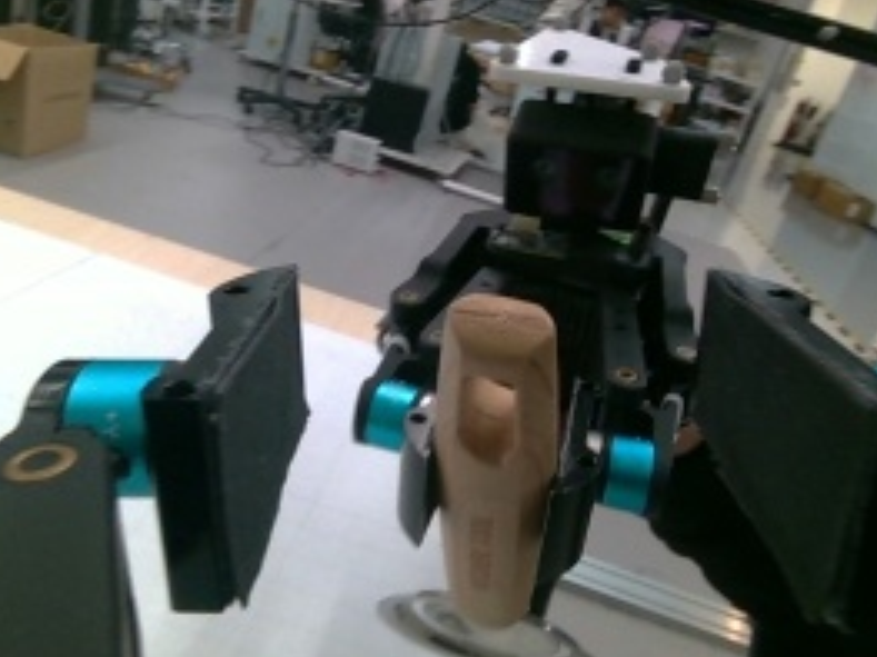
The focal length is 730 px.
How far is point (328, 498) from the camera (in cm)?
40.0
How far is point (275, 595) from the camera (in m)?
0.330
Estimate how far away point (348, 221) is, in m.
2.620
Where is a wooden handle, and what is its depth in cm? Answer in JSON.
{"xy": [495, 401], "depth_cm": 11.8}
